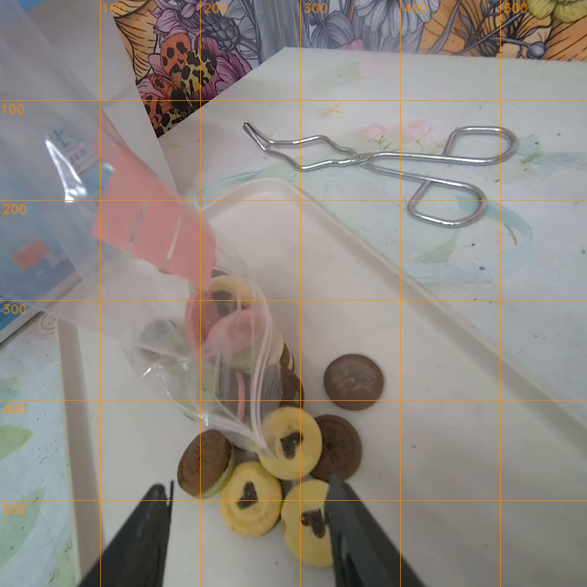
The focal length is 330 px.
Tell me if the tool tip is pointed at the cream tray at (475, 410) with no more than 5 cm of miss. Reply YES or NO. NO
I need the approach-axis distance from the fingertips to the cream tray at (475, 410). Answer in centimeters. 5.7
